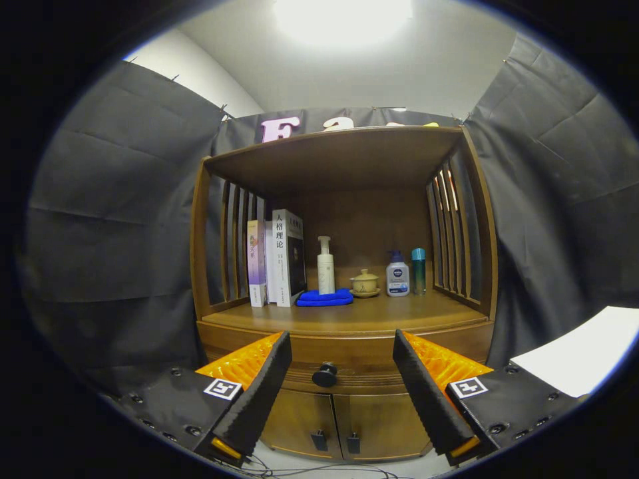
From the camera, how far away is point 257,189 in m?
0.620

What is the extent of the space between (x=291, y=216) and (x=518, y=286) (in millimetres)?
1013

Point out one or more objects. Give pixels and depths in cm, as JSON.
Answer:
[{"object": "brown wooden countertop", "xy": [353, 318], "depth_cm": 37.4}, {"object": "folded blue cloth", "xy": [324, 298], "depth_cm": 49.0}, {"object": "closed wooden drawer", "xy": [347, 356], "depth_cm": 27.5}, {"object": "white pump bottle", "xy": [325, 266], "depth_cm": 56.3}]

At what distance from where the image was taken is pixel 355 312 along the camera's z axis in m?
0.412

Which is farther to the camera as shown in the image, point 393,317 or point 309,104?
point 309,104

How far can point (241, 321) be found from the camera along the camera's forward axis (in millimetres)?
368

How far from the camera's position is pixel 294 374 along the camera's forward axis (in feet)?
0.940

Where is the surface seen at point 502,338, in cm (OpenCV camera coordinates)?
(85.2, 53.7, 64.5)

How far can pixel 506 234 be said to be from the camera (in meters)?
0.746

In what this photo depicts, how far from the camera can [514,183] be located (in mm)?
733

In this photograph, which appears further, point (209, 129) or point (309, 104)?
point (309, 104)

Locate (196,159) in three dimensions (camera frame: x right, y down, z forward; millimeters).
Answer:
(-744, -539, 1056)

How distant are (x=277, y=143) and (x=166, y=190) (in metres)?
0.831

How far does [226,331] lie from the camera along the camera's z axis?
1.083 feet

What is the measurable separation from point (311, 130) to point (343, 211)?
938 millimetres

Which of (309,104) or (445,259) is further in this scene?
(309,104)

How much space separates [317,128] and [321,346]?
1.413m

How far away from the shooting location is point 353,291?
1.858 feet
